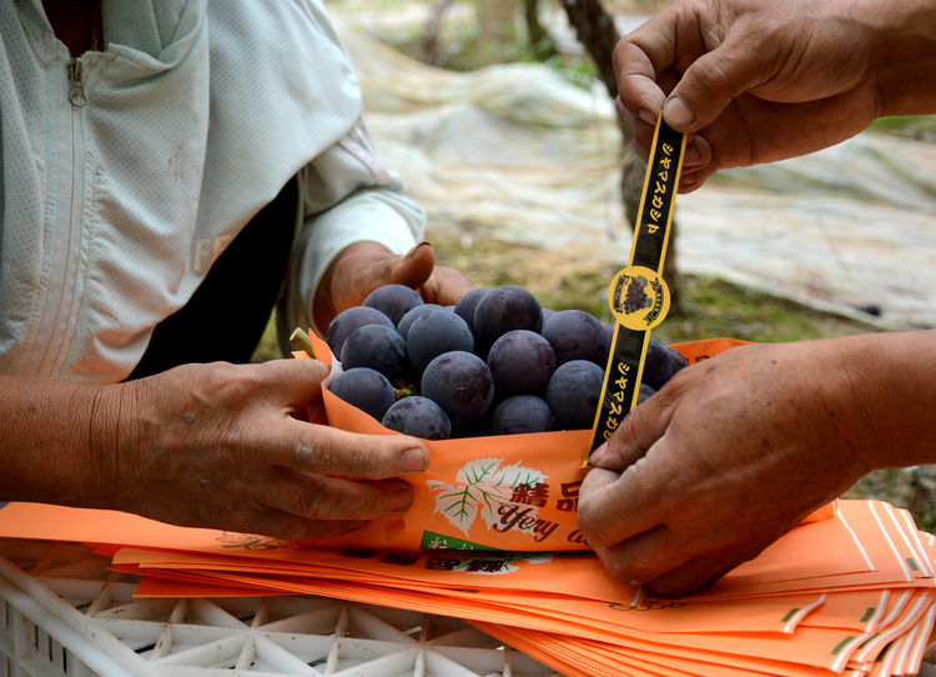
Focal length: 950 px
the purple grape at (459, 385) width, estimated: 29 millimeters
the yellow and black ribbon at (639, 286) actual length: 167 millimeters
dist the yellow and black ribbon at (639, 286) to the bunch of dark purple grape at (478, 362): 84 millimeters
